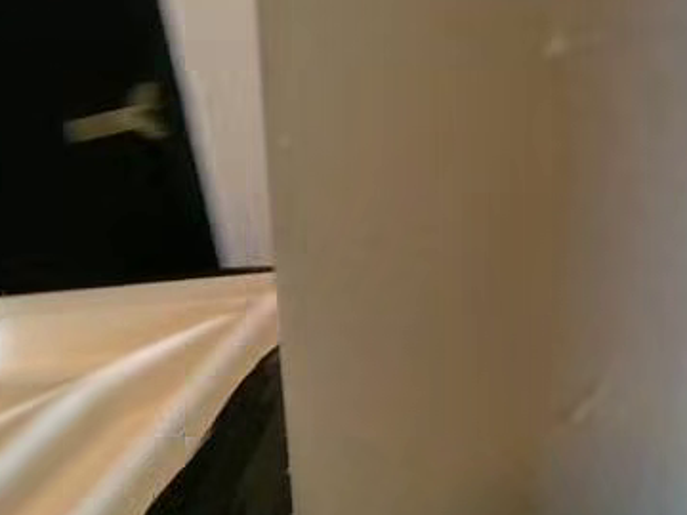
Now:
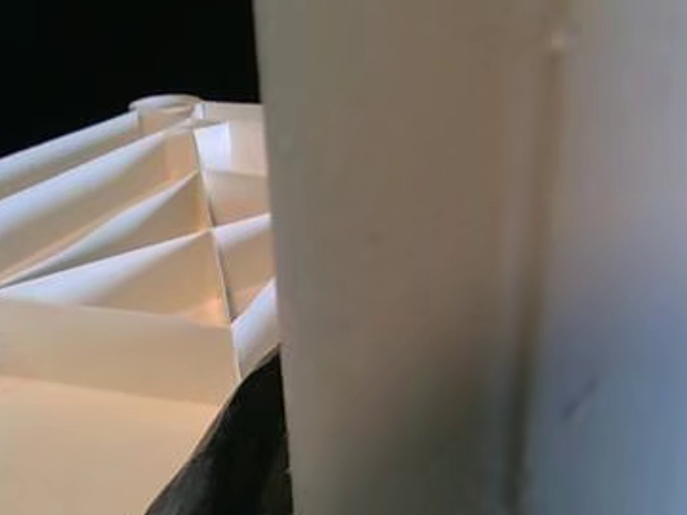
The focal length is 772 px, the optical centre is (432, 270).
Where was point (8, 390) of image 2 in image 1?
out of view
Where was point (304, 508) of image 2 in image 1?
on the gripper
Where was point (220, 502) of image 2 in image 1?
on the gripper
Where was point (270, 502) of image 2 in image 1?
on the gripper
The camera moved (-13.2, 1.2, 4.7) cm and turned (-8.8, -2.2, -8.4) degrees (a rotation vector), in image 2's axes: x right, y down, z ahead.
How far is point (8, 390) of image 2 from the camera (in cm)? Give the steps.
Same point in image 1: out of view, so can't triangulate
Depth ≈ 25.5 cm
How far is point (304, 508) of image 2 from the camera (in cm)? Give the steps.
Same point in image 1: it moves with the camera, so can't triangulate
Depth ≈ 5.9 cm
